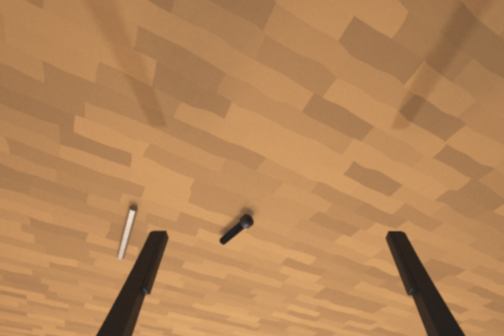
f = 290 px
(1) Is the bolt near (234,230) left or right of the gripper, and by how much? Report lengths in cm. Answer in JSON. Positive means right.
Solution: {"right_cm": -2.7}
(2) Is the driver bit near (127,231) left or right of the gripper, and by how much? Report lengths in cm. Answer in JSON. Count right as positive.
Solution: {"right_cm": -10.4}
(3) Question for the scene: gripper goes 7 centimeters ahead in its facing direction — is the driver bit near (127,231) still beyond it? Answer in JSON.
Solution: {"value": false}
(4) Give the along-axis distance from the fingertip plane to the bolt near (234,230). Report lengths in cm. Answer in JSON.
Solution: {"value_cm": 3.9}
